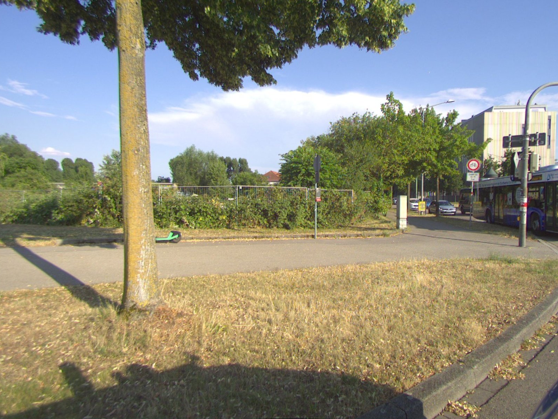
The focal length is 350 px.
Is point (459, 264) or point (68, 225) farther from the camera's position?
point (68, 225)

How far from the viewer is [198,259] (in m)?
7.53

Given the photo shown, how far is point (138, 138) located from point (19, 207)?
787 inches

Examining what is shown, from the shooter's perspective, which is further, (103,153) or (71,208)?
(103,153)

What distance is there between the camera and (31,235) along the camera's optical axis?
10.7 metres

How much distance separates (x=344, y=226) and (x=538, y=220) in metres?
8.77

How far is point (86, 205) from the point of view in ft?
57.9

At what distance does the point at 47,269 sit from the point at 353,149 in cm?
1752

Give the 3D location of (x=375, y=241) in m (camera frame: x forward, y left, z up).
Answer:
(11.48, -3.22, -1.01)

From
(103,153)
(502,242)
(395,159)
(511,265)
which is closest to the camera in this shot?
(511,265)

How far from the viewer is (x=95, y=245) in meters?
8.87

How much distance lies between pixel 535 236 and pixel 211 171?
71904 mm

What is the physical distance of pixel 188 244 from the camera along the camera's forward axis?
31.4 ft

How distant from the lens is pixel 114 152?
6981 cm

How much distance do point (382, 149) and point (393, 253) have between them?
15.6 m

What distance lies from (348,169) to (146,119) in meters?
18.1

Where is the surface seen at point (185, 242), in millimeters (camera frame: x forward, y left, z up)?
(9834, 2623, -887)

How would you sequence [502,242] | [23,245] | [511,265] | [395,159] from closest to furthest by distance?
1. [511,265]
2. [23,245]
3. [502,242]
4. [395,159]

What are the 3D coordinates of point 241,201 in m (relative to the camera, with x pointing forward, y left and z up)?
(16.93, 1.81, 0.35)

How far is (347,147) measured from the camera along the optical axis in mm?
22552

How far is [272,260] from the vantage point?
7689mm

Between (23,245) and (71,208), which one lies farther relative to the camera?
(71,208)

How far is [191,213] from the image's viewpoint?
1609 centimetres
